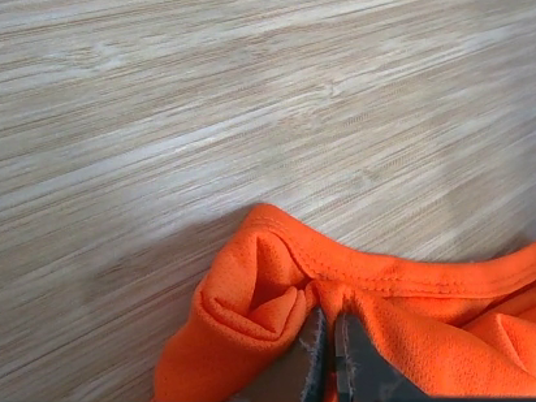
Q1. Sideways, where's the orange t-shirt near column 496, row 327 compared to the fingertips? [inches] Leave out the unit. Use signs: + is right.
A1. 2.2

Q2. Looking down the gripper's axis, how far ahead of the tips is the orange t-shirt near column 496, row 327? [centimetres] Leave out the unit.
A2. 1.0

